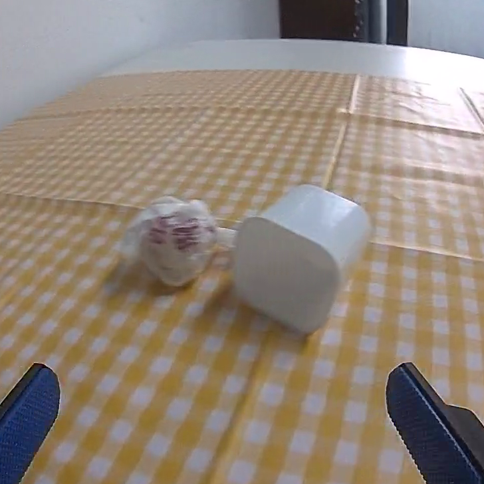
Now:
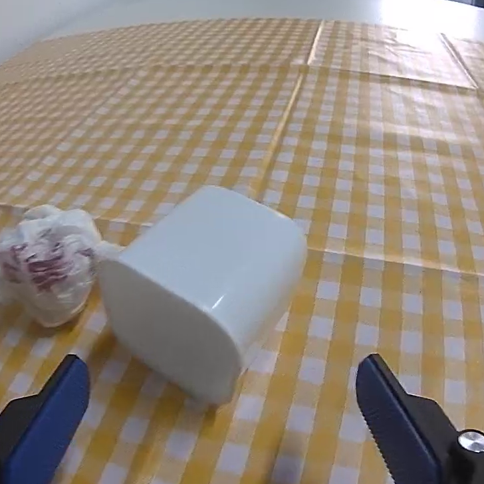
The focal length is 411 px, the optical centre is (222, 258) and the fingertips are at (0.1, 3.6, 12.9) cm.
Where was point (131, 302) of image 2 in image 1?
[258, 254]
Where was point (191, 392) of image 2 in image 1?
[290, 326]
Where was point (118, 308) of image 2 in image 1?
[242, 263]
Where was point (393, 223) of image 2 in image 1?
[423, 228]
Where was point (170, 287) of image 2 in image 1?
[295, 233]
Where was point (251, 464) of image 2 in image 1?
[336, 372]
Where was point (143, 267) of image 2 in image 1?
[280, 221]
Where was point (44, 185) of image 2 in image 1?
[143, 192]
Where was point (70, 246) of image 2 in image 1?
[201, 221]
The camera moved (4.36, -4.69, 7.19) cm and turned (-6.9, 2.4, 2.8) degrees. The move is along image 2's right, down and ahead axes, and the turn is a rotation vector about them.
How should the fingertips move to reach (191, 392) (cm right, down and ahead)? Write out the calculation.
In image 1: (290, 326)
Lens distortion: small
With the camera's turn undone = (290, 326) rotated by (6.9, -2.4, -2.8) degrees = (274, 273)
Shift in y = 273 − 392 = -119 px
Pixels from centre = 273 − 258 = 15 px
Depth = (focal length × move down − pixels from centre × move ahead) / shift = (411 × (-4.69) − 15 × 7.19) / (-119) = (-1927.59 − 107.85) / (-119) = -2035.44 / (-119) = 17.1 cm
Right of the camera ≈ -1.3 cm
Down from the camera ≈ 5.8 cm
From the fingertips = (right, down, depth) − fingertips = (-1.3, 5.8, 17.1) − (0.1, 3.6, 12.9) = (-1.4, 2.2, 4.2) cm
Between the fingers? no
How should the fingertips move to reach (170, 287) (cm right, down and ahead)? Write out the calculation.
In image 1: (295, 233)
Lens distortion: small
With the camera's turn undone = (295, 233) rotated by (6.9, -2.4, -2.8) degrees = (276, 180)
Shift in y = 180 − 287 = -107 px
Pixels from centre = 180 − 258 = -78 px
Depth = (focal length × move down − pixels from centre × move ahead) / shift = (411 × (-4.69) − (-78) × 7.19) / (-107) = (-1927.59 − (-560.82)) / (-107) = -1366.77 / (-107) = 12.8 cm
Right of the camera = (x − centre x) × depth / focal length = (170 − 222) × 12.8 / 411 = -1.6 cm
Down from the camera = (y − centre y) × depth / focal length = (287 − 258) × 12.8 / 411 = 0.9 cm
From the fingertips = (right, down, depth) − fingertips = (-1.6, 0.9, 12.8) − (0.1, 3.6, 12.9) = (-1.7, -2.7, -0.1) cm
Between the fingers? no
